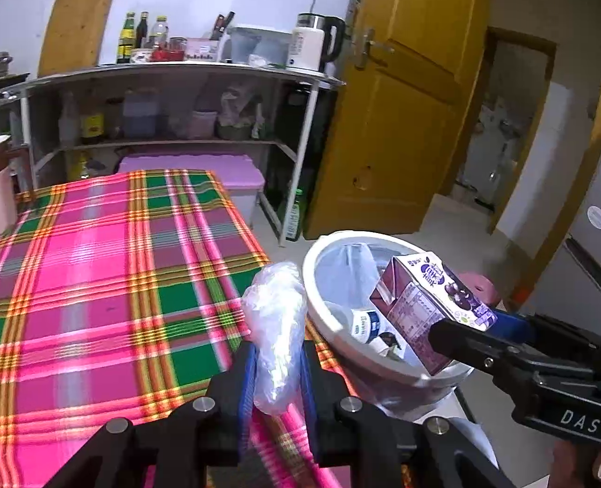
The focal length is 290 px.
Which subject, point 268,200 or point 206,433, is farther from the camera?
point 268,200

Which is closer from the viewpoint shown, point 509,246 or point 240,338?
point 240,338

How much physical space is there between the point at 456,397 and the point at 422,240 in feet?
3.55

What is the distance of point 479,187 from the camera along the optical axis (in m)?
2.98

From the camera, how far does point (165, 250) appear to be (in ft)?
0.98

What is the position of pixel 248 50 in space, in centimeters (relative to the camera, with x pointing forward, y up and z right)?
(92.8, 76.8, -18.4)

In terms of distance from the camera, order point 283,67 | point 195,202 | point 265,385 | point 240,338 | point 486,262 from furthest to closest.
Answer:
point 486,262 → point 283,67 → point 195,202 → point 240,338 → point 265,385

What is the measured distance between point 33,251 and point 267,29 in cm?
108.5

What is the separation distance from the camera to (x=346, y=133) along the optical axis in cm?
108.5

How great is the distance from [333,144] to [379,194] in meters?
0.40

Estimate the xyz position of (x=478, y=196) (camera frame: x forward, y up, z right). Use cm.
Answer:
(292.1, 60.9, 211.9)

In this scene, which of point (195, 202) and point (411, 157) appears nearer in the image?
point (195, 202)

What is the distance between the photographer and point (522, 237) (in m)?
1.97

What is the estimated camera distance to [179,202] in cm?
39.0

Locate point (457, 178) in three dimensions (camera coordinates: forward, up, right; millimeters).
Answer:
(2766, 756, 1730)

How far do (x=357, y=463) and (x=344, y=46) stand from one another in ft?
3.98

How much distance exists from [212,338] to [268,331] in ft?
0.44

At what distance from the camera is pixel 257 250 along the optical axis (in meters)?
0.33

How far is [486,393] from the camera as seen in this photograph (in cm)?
77.6

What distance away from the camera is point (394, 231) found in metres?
1.60

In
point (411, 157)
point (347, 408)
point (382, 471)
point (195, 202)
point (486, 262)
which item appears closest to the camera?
point (382, 471)

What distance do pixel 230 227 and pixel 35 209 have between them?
1.071 feet

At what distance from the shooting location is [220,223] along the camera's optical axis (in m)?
0.36
